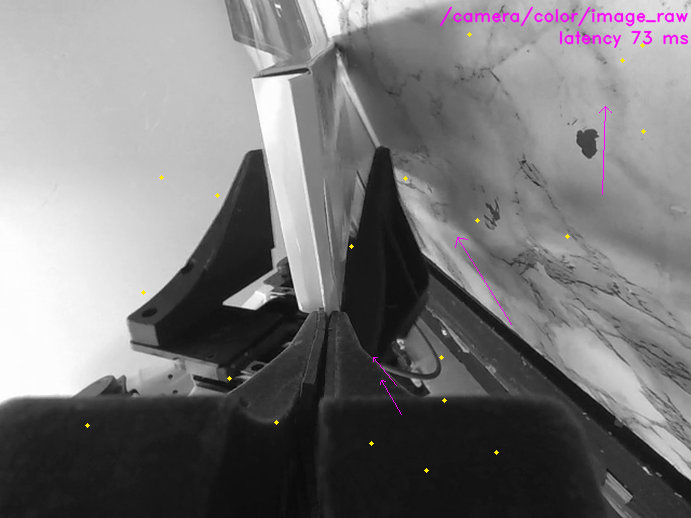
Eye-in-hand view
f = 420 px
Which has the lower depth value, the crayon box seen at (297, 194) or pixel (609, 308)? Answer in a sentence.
Between the crayon box seen at (297, 194) and pixel (609, 308), the lens is nearest to the crayon box seen at (297, 194).
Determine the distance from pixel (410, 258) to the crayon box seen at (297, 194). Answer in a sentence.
Pixel (410, 258) and the crayon box seen at (297, 194) are 115mm apart.
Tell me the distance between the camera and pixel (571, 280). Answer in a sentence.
From where the picture was taken, pixel (571, 280) is about 166mm away.
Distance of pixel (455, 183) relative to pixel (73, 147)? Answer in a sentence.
From pixel (73, 147) to pixel (455, 183) it is 692mm.
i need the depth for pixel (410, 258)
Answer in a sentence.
The depth of pixel (410, 258) is 233mm.
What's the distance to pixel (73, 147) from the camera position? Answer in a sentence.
The range from the camera to pixel (73, 147) is 677mm.
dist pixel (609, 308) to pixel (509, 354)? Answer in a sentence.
The estimated distance from pixel (509, 354) to pixel (609, 308) is 155mm.
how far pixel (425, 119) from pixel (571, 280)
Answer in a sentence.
The Euclidean distance from pixel (425, 119) to pixel (571, 280) measures 103mm.
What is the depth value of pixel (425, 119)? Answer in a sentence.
Pixel (425, 119) lies at roughly 210mm from the camera.
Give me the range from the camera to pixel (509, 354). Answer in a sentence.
As far as I can tell, pixel (509, 354) is 297mm from the camera.
